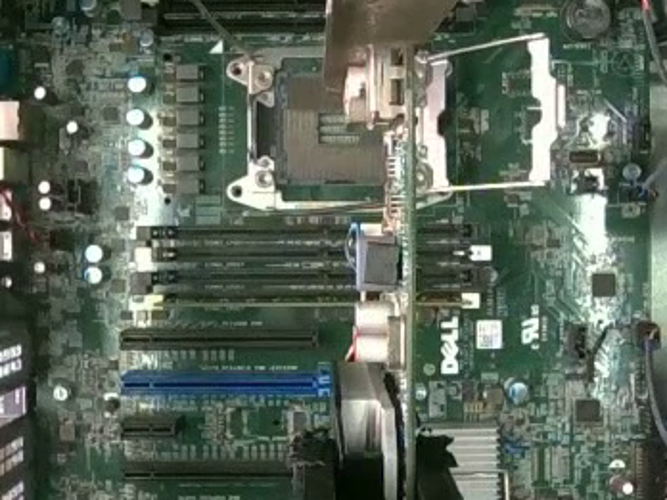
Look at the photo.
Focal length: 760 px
1. Distance of the surface at (x=123, y=16) relative to the surface at (x=127, y=315) in millimeters? Digits only.
137
2. Find the real distance, not the image one, between the surface at (x=58, y=326) and the surface at (x=282, y=464). In millimeters, please. Digits only.
121
3. I'd like the distance from the camera to the surface at (x=123, y=16). In millimeters, please. Digits only.
342
